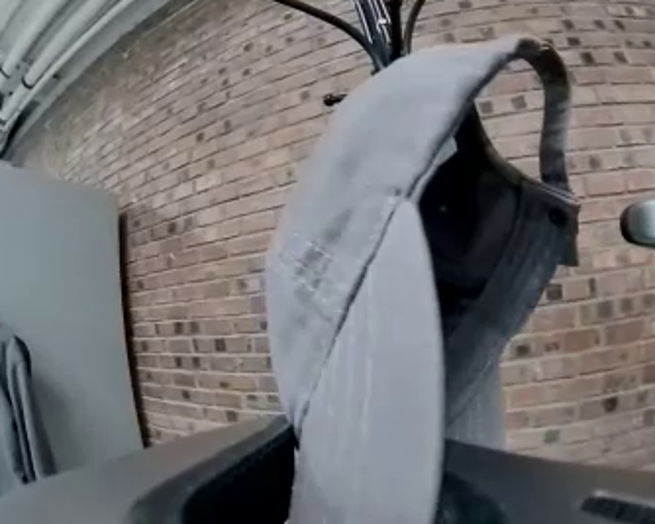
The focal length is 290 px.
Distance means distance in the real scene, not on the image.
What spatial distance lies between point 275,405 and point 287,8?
130.4 centimetres

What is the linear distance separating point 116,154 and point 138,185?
0.256 m

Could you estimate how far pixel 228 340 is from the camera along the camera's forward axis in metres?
0.844

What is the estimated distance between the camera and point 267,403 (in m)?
0.794

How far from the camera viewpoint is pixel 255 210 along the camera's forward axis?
2.755 ft

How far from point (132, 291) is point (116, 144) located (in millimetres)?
666

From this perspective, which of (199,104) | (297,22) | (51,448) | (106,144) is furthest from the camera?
(106,144)

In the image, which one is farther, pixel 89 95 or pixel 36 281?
pixel 89 95

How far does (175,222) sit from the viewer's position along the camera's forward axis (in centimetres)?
93.6

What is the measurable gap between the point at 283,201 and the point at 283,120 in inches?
9.85

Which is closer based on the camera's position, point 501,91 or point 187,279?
point 501,91

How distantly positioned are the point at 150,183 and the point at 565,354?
139.1cm

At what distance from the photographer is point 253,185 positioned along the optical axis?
2.783 ft

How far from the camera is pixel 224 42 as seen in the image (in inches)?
36.72

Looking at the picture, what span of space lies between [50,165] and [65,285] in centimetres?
120.9

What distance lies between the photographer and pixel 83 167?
3.815 feet

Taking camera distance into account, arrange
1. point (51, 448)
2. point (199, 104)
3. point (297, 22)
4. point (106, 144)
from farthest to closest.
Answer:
point (106, 144) → point (199, 104) → point (297, 22) → point (51, 448)

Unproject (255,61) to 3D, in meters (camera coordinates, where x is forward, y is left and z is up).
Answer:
(0.879, 0.231, 0.676)

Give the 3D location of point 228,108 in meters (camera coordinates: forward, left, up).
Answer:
(0.898, 0.322, 0.513)

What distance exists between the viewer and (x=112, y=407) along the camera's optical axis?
806mm

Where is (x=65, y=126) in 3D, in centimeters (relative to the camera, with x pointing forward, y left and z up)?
(127.9, 149.4, 81.3)

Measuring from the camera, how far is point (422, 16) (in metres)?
0.721
